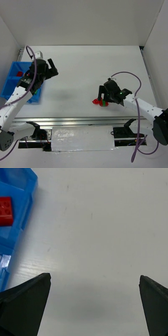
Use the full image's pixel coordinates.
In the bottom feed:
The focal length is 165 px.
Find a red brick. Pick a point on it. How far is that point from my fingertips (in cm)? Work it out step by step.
Where the fingertips would meet: pixel (93, 278), depth ~ 14.9 cm
Red brick: pixel (3, 210), depth ~ 32.6 cm
Forward = object depth - fingertip depth = 32.6 - 14.9 = 17.7 cm
Right of the fingertips ~ -18.8 cm
Down from the fingertips ~ -11.4 cm
Straight-line distance = sqrt(forward**2 + right**2 + down**2) = sqrt(17.7**2 + (-18.8)**2 + (-11.4)**2) = 28.2 cm
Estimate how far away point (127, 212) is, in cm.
43.8
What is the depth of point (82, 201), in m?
0.403
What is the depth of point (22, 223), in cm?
32.2
